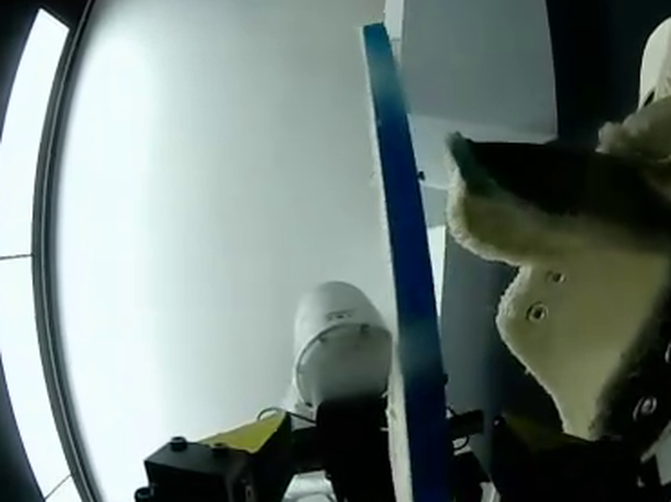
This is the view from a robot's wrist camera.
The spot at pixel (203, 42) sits 154 cm from the camera.
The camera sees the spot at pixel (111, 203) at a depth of 161 cm.
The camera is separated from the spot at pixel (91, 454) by 165 cm.
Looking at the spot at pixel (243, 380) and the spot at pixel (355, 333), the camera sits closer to the spot at pixel (355, 333).
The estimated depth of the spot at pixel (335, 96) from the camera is 152 cm.
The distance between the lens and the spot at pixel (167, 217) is 159 cm.
